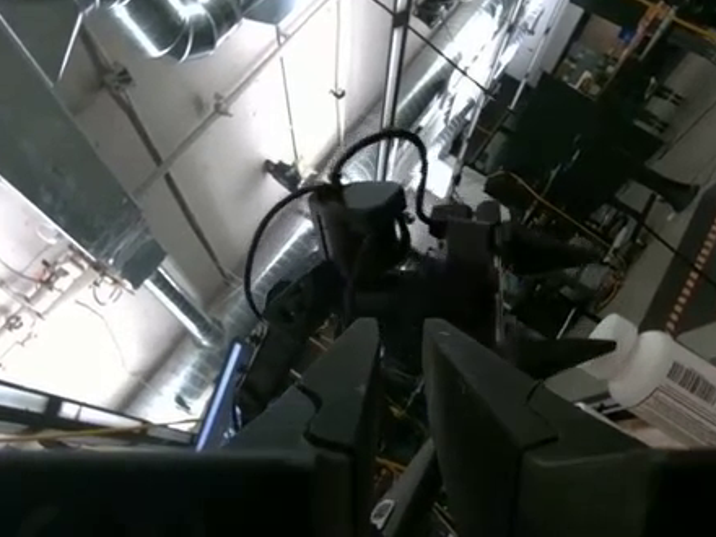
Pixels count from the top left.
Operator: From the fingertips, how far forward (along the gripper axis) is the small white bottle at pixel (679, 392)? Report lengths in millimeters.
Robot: 235 millimeters
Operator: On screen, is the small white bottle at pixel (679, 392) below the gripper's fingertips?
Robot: Yes
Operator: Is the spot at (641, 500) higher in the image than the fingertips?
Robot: No
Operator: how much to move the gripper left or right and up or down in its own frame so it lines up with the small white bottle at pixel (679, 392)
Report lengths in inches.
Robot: Right by 9.2 inches / down by 7.3 inches
